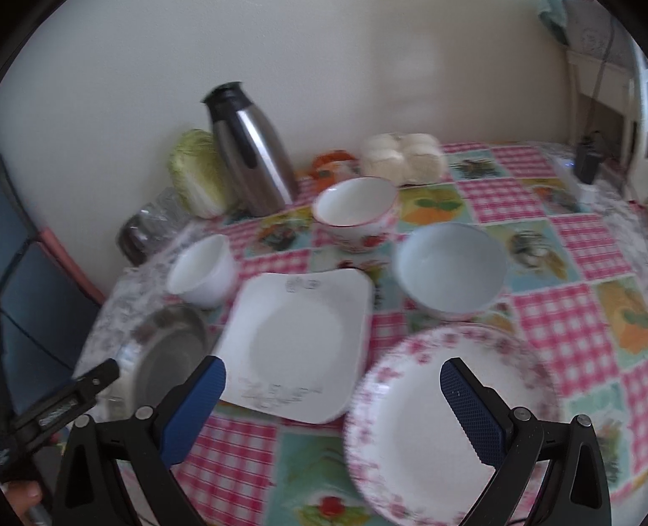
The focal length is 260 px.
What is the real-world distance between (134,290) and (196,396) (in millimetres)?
601

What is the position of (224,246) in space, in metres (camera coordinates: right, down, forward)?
(-0.138, -0.024, 0.340)

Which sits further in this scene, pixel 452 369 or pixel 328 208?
pixel 328 208

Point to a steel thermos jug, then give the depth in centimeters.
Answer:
(250,154), 37.6 centimeters

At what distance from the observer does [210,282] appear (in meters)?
0.315

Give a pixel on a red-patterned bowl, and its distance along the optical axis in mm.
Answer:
(356, 211), 379 mm

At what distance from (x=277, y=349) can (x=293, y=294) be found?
0.070m

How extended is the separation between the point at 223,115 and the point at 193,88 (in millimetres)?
312

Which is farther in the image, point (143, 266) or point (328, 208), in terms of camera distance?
point (143, 266)

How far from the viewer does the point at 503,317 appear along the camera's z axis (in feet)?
0.677

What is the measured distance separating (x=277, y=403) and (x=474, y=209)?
352 mm

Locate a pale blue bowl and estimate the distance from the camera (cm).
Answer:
(450, 268), 24.0 cm

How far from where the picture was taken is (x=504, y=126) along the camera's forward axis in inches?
18.36

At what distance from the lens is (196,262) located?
0.390m

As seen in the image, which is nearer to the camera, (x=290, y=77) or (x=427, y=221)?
(x=427, y=221)

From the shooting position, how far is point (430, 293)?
22.7 centimetres

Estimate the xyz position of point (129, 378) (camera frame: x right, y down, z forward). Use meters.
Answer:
(-0.315, 0.176, 0.296)

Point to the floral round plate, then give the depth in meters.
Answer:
(448, 423), 0.157 meters

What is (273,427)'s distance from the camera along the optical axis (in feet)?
0.667

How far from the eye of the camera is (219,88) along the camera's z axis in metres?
0.345

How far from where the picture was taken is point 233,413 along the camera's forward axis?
226 mm
